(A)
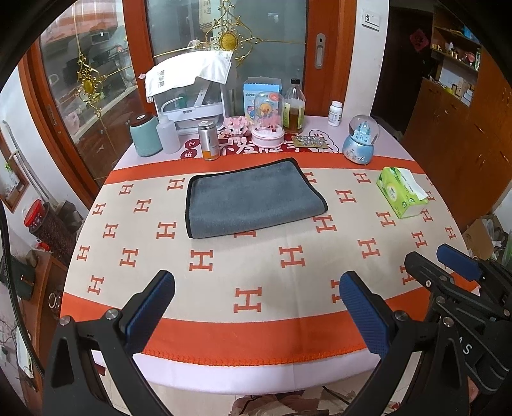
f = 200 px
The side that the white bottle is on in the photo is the right.
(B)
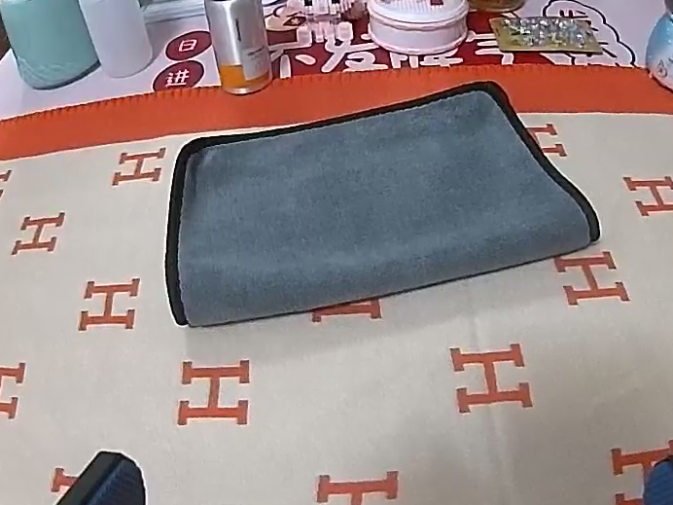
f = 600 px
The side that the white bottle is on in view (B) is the left.
